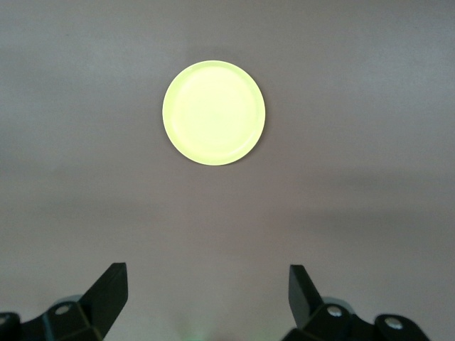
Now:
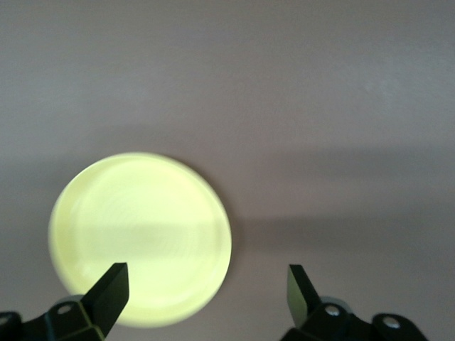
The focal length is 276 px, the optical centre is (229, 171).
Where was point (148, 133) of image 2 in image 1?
[220, 51]
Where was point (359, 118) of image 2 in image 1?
[342, 49]
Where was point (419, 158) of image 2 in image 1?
[375, 74]
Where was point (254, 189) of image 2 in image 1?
[279, 88]
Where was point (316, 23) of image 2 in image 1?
out of view
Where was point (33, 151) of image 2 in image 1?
[153, 59]
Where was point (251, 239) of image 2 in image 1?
[274, 119]
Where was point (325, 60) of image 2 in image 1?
[325, 13]
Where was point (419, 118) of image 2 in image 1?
[377, 50]
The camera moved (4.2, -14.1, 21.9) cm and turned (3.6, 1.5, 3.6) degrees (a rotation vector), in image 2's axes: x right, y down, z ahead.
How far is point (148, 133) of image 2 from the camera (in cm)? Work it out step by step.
In image 1: (220, 51)
Lens distortion: small
Corrected for the turn = (220, 51) rotated by (-3.6, -1.5, -3.6) degrees = (206, 72)
Disparity in y = 72 − 133 = -61 px
Pixels from centre = 72 − 171 = -99 px
Depth = (focal length × move down − pixels from centre × move ahead) ÷ disparity = (276 × (-14.1) − (-99) × 21.9) ÷ (-61) = (-3891.6 − (-2168.1)) ÷ (-61) = -1723.5 ÷ (-61) = 28.3 cm
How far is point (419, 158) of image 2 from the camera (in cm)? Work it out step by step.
In image 1: (375, 74)
Lens distortion: small
Corrected for the turn = (375, 74) rotated by (-3.6, -1.5, -3.6) degrees = (357, 86)
Disparity in y = 86 − 158 = -72 px
Pixels from centre = 86 − 171 = -85 px
Depth = (focal length × move down − pixels from centre × move ahead) ÷ disparity = (276 × (-14.1) − (-85) × 21.9) ÷ (-72) = (-3891.6 − (-1861.5)) ÷ (-72) = -2030.1 ÷ (-72) = 28.2 cm
